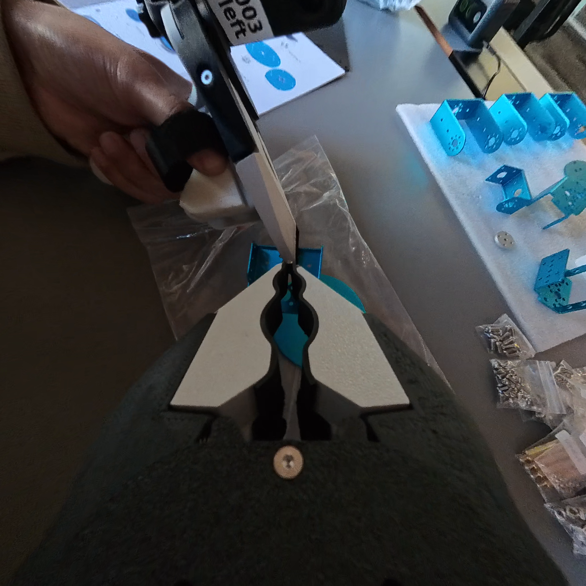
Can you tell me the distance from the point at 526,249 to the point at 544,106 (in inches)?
9.48

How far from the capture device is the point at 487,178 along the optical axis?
28.2 cm

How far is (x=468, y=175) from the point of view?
28.5 cm

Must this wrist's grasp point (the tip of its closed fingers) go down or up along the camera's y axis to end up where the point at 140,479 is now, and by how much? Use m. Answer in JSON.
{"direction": "down", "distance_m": 0.051}

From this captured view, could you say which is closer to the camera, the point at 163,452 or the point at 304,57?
the point at 163,452

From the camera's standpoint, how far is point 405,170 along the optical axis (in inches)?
10.81

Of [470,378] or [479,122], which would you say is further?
[479,122]

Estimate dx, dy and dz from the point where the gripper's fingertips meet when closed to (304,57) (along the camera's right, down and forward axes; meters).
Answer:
(0.015, -0.279, 0.154)

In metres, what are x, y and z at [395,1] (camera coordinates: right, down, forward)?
(0.152, -0.434, 0.367)

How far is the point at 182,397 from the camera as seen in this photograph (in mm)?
66

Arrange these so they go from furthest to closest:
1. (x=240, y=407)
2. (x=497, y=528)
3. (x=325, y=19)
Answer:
(x=325, y=19) > (x=240, y=407) > (x=497, y=528)

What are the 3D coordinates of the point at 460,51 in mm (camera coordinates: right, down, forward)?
(264, -381, 387)

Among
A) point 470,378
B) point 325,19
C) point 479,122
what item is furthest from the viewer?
point 479,122

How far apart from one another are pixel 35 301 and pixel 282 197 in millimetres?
180

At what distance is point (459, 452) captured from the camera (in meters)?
0.054

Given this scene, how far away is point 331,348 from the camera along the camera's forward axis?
3.17 inches

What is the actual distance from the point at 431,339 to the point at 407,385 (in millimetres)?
167

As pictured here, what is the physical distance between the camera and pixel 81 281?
0.575 feet

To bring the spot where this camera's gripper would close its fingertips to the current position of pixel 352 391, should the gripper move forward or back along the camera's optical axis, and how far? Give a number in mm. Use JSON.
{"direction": "back", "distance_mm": 85}

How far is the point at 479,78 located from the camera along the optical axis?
14.62 inches

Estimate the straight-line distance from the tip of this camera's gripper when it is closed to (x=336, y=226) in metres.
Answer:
0.096

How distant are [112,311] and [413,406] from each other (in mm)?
192

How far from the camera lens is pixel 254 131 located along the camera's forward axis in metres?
0.140

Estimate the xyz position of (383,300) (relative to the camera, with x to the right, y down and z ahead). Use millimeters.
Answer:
(79, 7, 214)

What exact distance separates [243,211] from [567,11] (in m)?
2.346

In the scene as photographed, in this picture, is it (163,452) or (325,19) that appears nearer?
(163,452)
